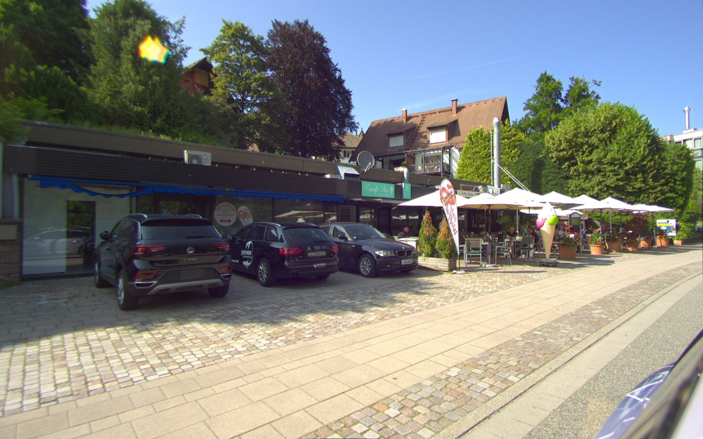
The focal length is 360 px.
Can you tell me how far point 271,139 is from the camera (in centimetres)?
3599

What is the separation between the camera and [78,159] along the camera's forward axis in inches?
358

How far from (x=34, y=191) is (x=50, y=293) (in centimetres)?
421

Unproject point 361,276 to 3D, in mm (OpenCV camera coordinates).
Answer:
(398, 1567, 9768)

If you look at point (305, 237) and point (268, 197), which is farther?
point (268, 197)

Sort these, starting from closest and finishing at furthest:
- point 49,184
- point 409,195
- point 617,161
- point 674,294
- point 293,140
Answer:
point 674,294 < point 49,184 < point 409,195 < point 617,161 < point 293,140

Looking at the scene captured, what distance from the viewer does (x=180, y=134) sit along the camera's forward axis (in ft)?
78.4

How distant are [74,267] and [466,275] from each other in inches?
470

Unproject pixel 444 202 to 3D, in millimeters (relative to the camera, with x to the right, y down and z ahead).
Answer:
(2682, -330, 9983)

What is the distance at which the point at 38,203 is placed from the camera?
9.79m

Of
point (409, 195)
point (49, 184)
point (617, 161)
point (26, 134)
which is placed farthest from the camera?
point (617, 161)

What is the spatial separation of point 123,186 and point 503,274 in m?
10.5

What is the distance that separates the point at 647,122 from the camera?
26.5m

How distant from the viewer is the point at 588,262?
12.6 metres

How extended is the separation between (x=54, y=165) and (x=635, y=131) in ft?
108

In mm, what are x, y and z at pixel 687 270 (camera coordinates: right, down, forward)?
(9694, 1525, 10361)

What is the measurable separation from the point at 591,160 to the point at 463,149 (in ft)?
32.0

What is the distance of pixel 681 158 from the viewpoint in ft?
82.1

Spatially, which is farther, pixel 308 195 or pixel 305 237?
pixel 308 195

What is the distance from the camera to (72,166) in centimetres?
900

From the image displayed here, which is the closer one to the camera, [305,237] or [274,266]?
[274,266]

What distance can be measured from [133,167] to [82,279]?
301cm

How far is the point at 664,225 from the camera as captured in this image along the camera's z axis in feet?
70.5
